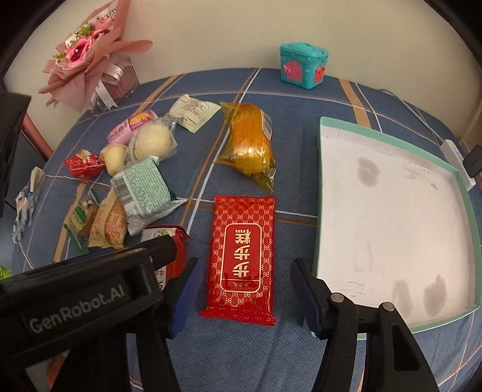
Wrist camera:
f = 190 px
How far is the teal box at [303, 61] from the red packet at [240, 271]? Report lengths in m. 0.347
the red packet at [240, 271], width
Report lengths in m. 0.052
